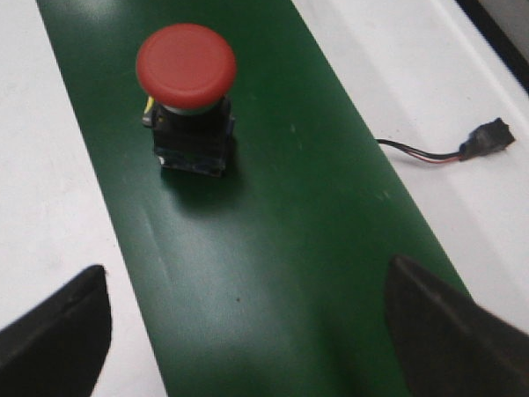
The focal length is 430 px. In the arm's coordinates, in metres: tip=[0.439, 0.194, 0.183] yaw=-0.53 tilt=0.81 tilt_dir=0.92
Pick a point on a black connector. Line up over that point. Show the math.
Black connector: pixel (486, 137)
Going straight down, the gripper lands at: (232, 329)
Error right in the image ≈ 0.188 m
Error up in the image ≈ 0.134 m
Image right, in the arm's axes = (cos(yaw), sin(yaw)) = (cos(-0.53), sin(-0.53)) = (0.863, -0.506)
Image up, in the arm's axes = (-sin(yaw), cos(yaw)) = (0.506, 0.863)
Move = error right · image right + error up · image up = 0.188 · (0.863, -0.506) + 0.134 · (0.506, 0.863) = (0.230, 0.021) m
New position = tip + move = (0.439, 0.194) + (0.230, 0.021) = (0.669, 0.215) m
Length of the move = √(0.230² + 0.021²) = 0.231 m
Lined up before moving (within 0.02 m)? 0.231 ≥ 0.02, so no
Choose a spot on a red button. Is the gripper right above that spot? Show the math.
Red button: pixel (186, 80)
Going straight down, the gripper lands at: (232, 329)
Error right in the image ≈ -0.022 m
Error up in the image ≈ 0.075 m
Image right, in the arm's axes = (cos(yaw), sin(yaw)) = (cos(-0.53), sin(-0.53)) = (0.863, -0.506)
Image up, in the arm's axes = (-sin(yaw), cos(yaw)) = (0.506, 0.863)
Move = error right · image right + error up · image up = -0.022 · (0.863, -0.506) + 0.075 · (0.506, 0.863) = (0.019, 0.076) m
New position = tip + move = (0.439, 0.194) + (0.019, 0.076) = (0.458, 0.270) m
Length of the move = √(0.019² + 0.076²) = 0.078 m
Lined up (within 0.02 m)? 0.078 ≥ 0.02, so no
